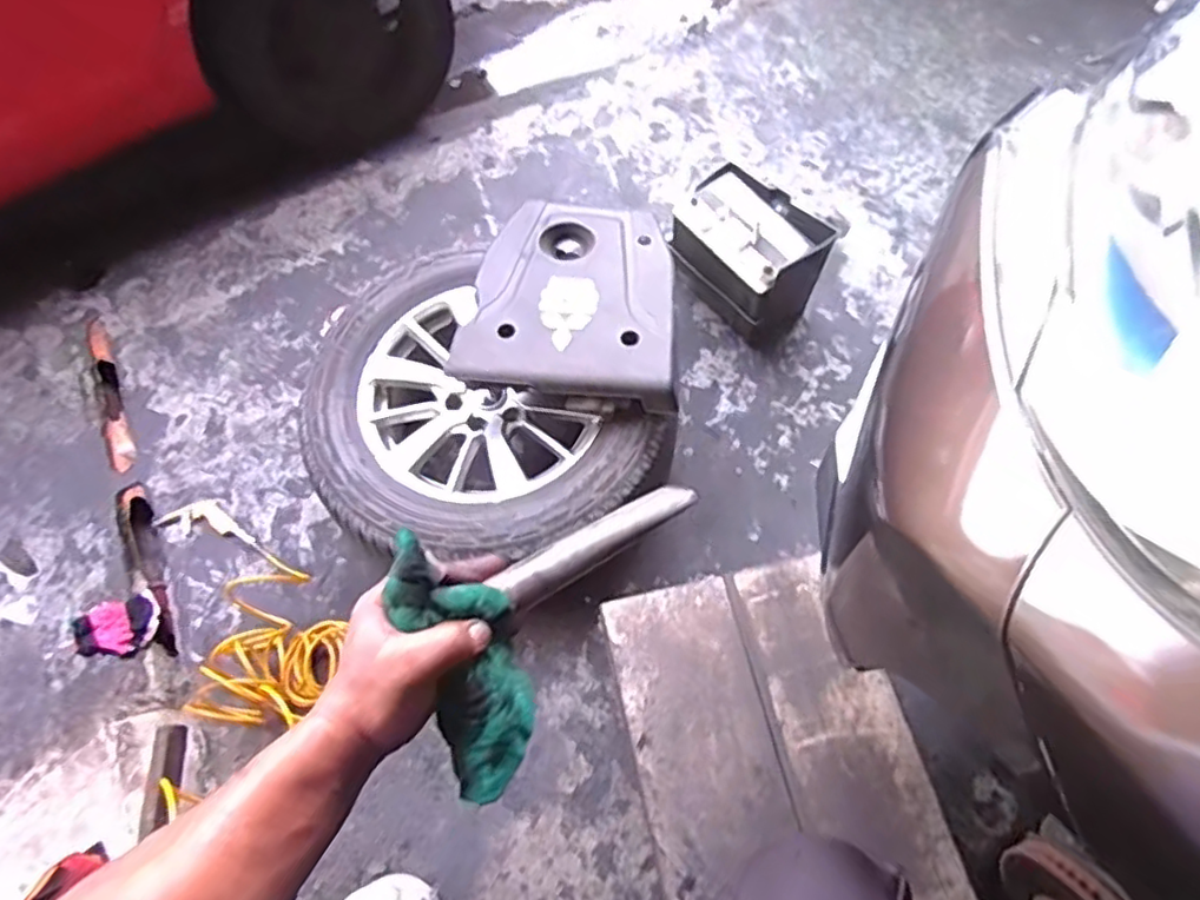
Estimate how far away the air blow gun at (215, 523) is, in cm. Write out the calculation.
Edge pixels: (154, 521), (271, 553)
Actual size ≈ 26.4 cm
Size in pixels = sqrt((271 - 154)^2 + (553 - 521)^2) = 121 px
Focal length ≈ 740 px
Distance = focal length * actual size / size in pixels = 740 * 26.4 / 121 = 161.5 cm
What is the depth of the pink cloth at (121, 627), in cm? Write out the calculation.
Edge pixels: (72, 636), (161, 609)
Actual size ≈ 18.6 cm
Size in pixels = sqrt((161 - 72)^2 + (636 - 609)^2) = 93 px
Distance = focal length * actual size / size in pixels = 740 * 18.6 / 93 = 148.0 cm
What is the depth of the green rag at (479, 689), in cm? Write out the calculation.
Edge pixels: (399, 528), (506, 788)
Actual size ≈ 17.9 cm
Size in pixels = sqrt((506 - 399)^2 + (788 - 528)^2) = 281 px
Distance = focal length * actual size / size in pixels = 740 * 17.9 / 281 = 47.1 cm
